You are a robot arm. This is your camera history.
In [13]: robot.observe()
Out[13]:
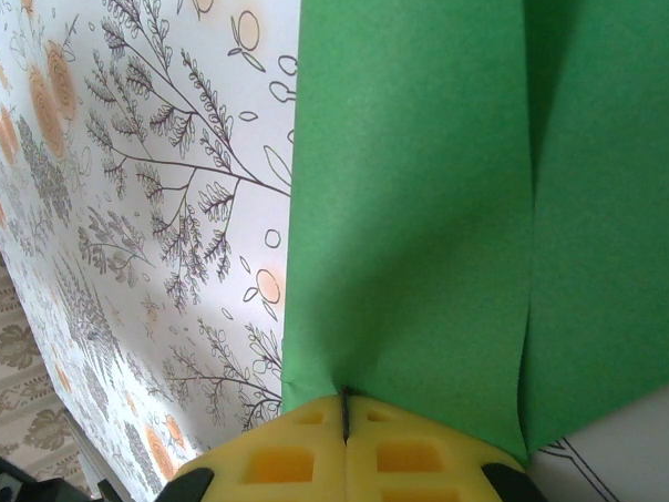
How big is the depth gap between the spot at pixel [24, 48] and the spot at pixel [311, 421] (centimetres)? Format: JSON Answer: {"estimate_cm": 11.8}
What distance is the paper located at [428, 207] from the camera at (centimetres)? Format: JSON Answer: {"estimate_cm": 6.3}
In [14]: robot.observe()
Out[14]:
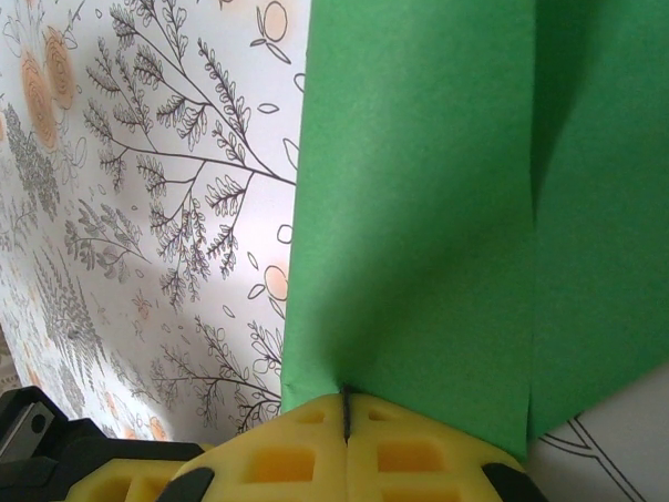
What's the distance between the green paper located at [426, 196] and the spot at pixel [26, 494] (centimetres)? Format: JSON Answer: {"estimate_cm": 12.9}
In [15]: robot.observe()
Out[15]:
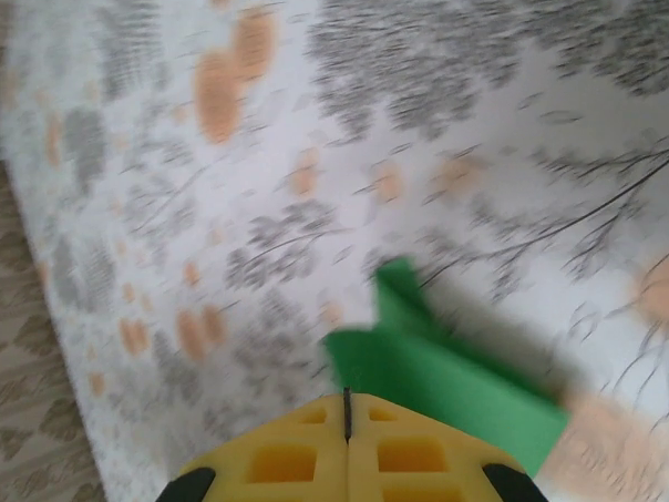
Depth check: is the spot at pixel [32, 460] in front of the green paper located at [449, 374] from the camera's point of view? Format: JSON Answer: {"estimate": false}
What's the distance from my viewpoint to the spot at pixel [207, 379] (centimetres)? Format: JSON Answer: {"estimate_cm": 31.0}
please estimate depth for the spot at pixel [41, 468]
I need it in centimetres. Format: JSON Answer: {"estimate_cm": 66.6}
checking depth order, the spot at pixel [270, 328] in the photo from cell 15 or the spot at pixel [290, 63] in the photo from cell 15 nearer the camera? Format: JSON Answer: {"estimate": "spot at pixel [290, 63] in the photo from cell 15"}
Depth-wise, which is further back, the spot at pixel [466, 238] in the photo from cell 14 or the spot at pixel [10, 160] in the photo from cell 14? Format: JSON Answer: {"estimate": "spot at pixel [10, 160] in the photo from cell 14"}
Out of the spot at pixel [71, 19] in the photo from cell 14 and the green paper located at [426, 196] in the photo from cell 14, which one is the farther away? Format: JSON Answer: {"estimate": "spot at pixel [71, 19] in the photo from cell 14"}
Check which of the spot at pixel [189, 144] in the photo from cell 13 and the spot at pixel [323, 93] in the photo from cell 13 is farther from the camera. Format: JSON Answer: {"estimate": "spot at pixel [189, 144] in the photo from cell 13"}
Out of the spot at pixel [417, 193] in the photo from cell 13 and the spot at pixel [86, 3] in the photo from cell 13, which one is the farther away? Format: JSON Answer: {"estimate": "spot at pixel [86, 3] in the photo from cell 13"}
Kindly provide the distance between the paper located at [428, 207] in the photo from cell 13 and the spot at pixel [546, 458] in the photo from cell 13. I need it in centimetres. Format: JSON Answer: {"estimate_cm": 4.1}
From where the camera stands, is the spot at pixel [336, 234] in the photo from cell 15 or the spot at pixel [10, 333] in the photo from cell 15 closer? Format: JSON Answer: {"estimate": "spot at pixel [336, 234] in the photo from cell 15"}
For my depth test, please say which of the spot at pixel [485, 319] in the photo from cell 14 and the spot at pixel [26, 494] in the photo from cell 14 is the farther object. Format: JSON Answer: {"estimate": "spot at pixel [26, 494] in the photo from cell 14"}
